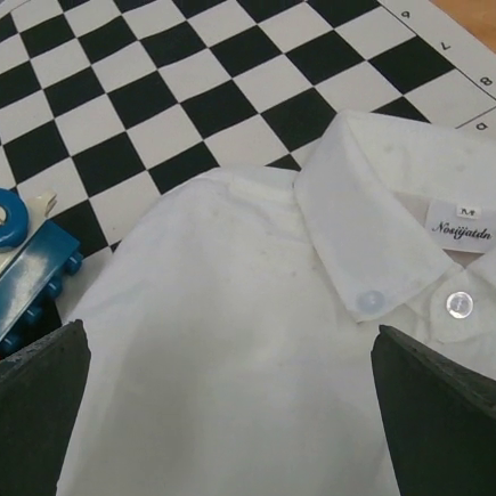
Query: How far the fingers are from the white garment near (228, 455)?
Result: 0.056 metres
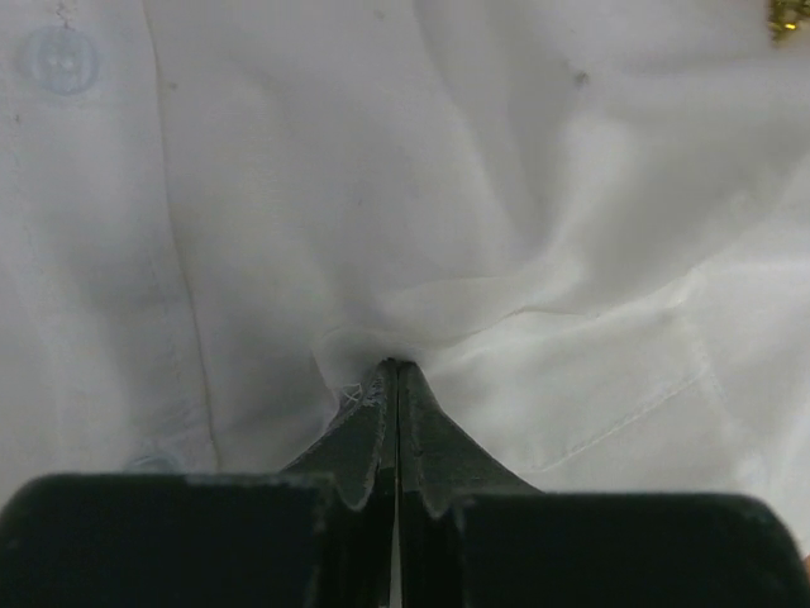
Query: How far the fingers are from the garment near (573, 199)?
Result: 0.065 metres
